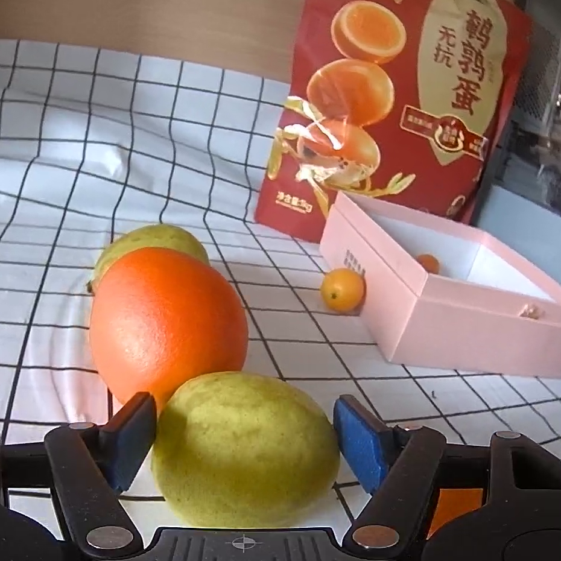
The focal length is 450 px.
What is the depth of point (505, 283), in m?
0.431
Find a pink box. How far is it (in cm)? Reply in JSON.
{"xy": [482, 334], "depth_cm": 29.2}
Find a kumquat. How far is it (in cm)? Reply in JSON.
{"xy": [342, 290], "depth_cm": 33.4}
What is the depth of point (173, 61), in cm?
44.9
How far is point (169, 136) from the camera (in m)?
0.478
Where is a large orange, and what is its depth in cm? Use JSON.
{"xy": [169, 322], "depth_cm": 17.4}
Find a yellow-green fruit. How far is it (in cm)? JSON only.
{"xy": [241, 455], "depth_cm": 12.0}
